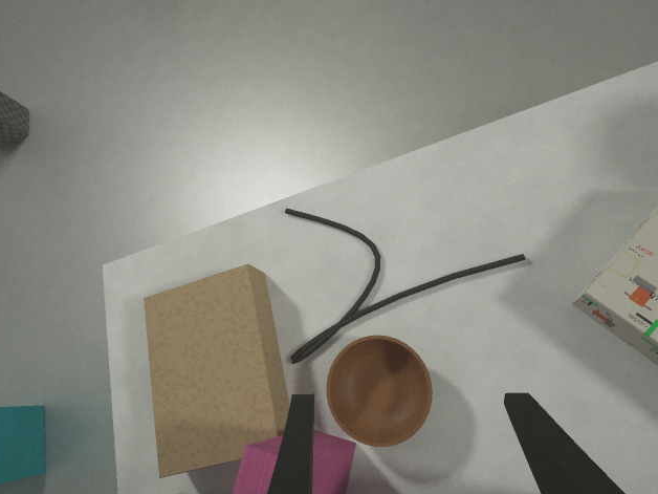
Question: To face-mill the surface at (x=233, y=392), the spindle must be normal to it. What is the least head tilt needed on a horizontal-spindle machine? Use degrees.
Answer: 90 degrees

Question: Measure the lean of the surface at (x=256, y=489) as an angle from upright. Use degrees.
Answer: 90 degrees

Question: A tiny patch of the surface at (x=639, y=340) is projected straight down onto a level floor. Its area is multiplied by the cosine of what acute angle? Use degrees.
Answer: 90 degrees

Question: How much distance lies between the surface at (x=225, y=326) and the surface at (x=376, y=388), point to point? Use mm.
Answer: 140 mm

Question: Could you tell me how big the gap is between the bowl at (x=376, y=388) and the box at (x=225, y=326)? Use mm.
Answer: 43 mm

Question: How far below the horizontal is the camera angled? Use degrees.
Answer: 67 degrees

